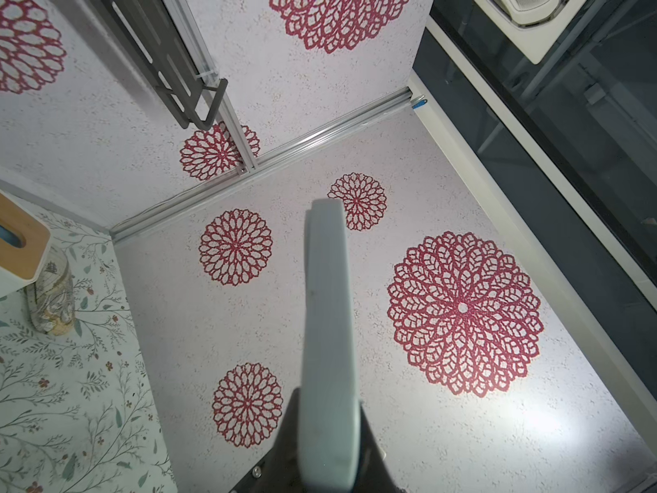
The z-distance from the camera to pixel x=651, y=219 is 81.6 inches.
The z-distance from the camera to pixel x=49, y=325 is 16.6 inches.
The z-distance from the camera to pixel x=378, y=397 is 26.2 inches.
